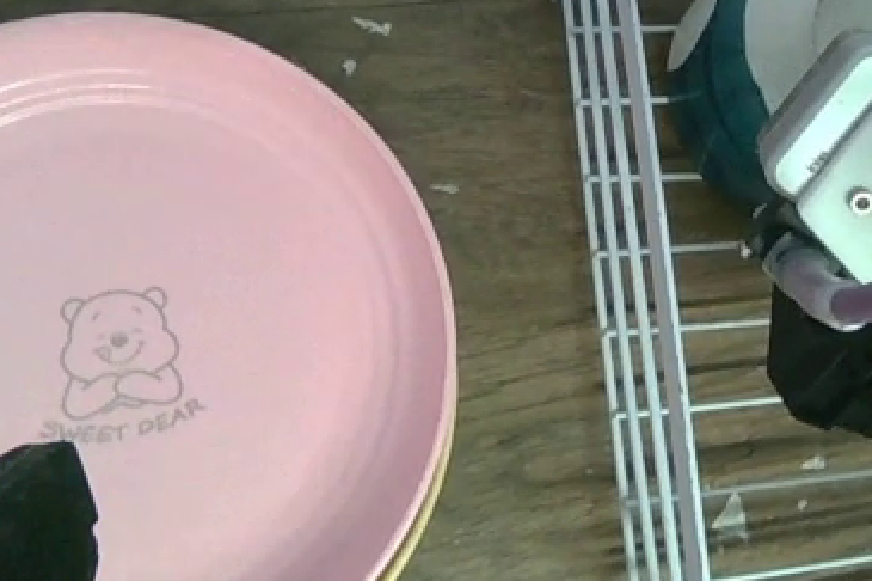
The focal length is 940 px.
To put the pink plate @ x=103, y=230 dead centre, is aiming the camera a bit more to the right the correct fix? no
If the robot was trying to centre the rack @ x=787, y=565, did its aim overshoot to the left? yes
